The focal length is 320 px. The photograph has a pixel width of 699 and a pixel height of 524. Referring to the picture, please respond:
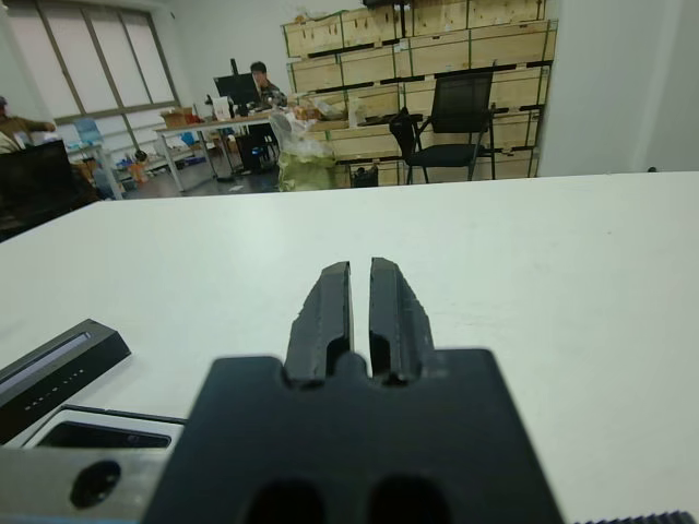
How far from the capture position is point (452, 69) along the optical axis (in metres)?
2.437

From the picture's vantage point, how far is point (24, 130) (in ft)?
9.694

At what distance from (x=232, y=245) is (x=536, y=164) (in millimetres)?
2666

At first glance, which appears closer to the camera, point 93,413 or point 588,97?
point 93,413

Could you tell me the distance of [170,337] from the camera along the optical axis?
29.4 cm

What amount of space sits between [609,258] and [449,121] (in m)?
2.251

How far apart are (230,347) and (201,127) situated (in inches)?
150.35

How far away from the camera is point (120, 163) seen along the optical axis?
12.920ft

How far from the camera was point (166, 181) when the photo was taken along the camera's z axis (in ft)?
13.649

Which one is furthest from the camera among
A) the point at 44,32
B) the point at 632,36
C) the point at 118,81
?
the point at 118,81

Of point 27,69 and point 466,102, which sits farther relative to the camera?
point 27,69

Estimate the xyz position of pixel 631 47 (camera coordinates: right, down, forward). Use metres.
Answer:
(1.635, -1.406, 1.882)

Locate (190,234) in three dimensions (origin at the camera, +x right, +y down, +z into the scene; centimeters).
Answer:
(-27.8, -7.5, 52.8)

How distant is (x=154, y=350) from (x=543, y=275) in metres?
0.362

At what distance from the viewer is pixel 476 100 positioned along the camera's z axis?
84.44 inches

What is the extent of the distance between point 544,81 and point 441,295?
2.650 m

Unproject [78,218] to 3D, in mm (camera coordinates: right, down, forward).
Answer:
(-624, -136, 707)

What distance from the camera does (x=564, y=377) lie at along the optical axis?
0.213 meters

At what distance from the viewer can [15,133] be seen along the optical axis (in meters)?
2.873

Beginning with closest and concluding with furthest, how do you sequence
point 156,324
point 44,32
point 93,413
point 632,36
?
point 93,413 → point 156,324 → point 632,36 → point 44,32

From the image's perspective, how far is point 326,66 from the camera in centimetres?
282.1

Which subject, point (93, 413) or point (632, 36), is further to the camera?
point (632, 36)

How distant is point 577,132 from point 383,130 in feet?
4.502
